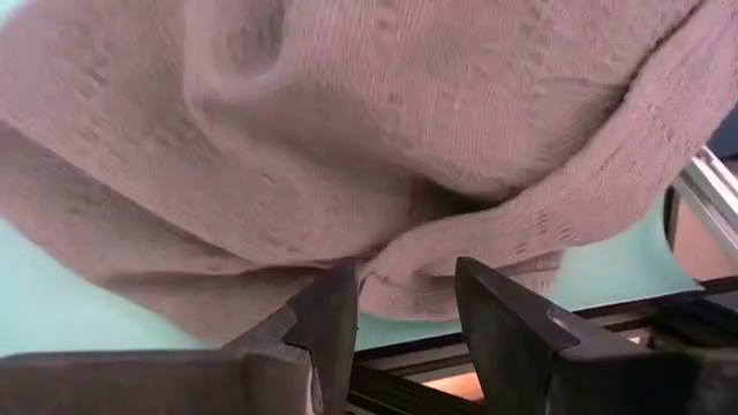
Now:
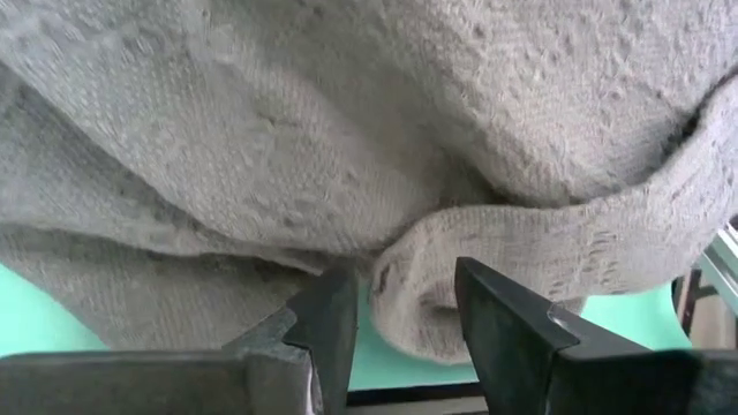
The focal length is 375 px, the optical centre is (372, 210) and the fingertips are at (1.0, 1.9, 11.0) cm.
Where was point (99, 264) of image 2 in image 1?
[181, 287]
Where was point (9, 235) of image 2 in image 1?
[121, 278]
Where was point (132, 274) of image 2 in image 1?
[203, 290]
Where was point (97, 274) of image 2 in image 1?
[181, 293]
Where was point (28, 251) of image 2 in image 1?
[134, 286]
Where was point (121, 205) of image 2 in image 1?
[184, 250]
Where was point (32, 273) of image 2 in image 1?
[140, 299]
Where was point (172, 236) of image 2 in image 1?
[221, 264]
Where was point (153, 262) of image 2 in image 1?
[215, 280]
